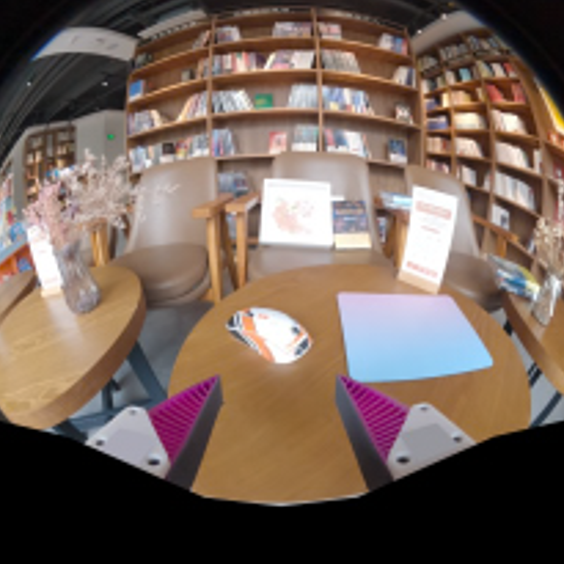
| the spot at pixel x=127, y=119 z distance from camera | 1.39 m |
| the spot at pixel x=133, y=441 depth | 0.07 m |
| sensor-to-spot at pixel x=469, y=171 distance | 1.95 m |
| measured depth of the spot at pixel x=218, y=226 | 0.83 m |
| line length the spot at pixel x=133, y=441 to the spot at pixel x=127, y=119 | 2.39 m |
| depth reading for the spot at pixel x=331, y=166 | 0.97 m |
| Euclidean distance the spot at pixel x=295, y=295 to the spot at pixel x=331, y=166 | 0.78 m |
